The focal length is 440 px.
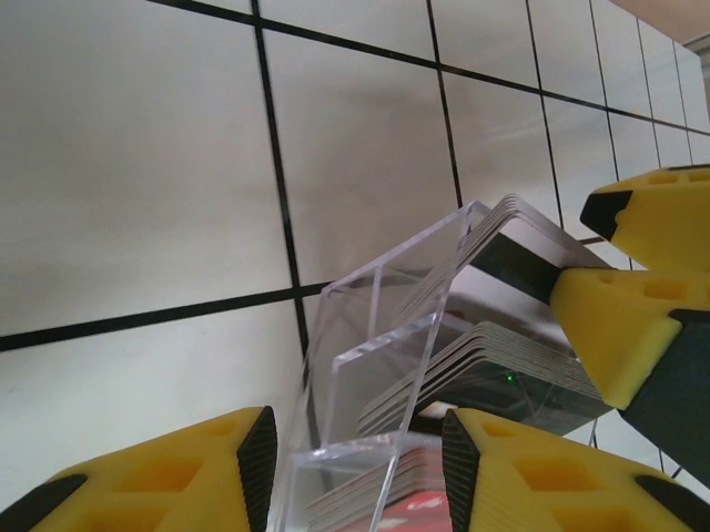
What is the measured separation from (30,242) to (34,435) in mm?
49

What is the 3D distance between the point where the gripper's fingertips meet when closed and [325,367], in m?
0.070

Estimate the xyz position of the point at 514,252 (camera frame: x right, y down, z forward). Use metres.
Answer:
(0.047, -0.005, 0.126)

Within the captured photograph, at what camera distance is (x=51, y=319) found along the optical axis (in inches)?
4.49

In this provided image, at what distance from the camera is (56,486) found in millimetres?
63

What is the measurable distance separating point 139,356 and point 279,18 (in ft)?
0.431

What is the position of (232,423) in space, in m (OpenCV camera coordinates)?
(-0.023, 0.029, 0.082)

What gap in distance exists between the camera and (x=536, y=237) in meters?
0.125

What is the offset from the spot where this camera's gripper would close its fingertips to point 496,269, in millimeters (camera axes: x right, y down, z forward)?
(41, -34, 35)

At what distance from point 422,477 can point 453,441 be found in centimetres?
3.9

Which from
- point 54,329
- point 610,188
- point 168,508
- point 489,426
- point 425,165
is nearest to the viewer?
point 168,508

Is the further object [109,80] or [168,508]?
[109,80]

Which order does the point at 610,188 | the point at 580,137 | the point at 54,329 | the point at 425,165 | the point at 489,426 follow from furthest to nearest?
the point at 580,137 > the point at 425,165 > the point at 610,188 > the point at 54,329 > the point at 489,426

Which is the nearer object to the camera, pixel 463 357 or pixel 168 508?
pixel 168 508

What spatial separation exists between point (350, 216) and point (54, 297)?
0.104 meters

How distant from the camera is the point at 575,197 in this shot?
0.296 m

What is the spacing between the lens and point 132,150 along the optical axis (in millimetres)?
130

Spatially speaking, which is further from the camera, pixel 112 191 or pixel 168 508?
pixel 112 191

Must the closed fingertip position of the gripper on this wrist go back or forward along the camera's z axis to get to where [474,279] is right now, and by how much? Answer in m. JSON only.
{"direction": "forward", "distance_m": 0.034}

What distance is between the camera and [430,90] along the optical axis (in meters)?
0.215

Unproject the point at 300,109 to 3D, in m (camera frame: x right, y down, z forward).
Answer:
(-0.020, -0.061, 0.168)

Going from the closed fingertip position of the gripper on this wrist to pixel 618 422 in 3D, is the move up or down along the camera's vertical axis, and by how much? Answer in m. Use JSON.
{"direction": "down", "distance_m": 0.073}

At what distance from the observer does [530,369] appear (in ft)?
0.437

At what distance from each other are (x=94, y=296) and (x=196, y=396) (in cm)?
4.2

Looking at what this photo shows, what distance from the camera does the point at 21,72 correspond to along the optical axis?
0.378 feet

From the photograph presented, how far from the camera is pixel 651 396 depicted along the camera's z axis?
11.4 cm

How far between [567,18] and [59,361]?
371mm
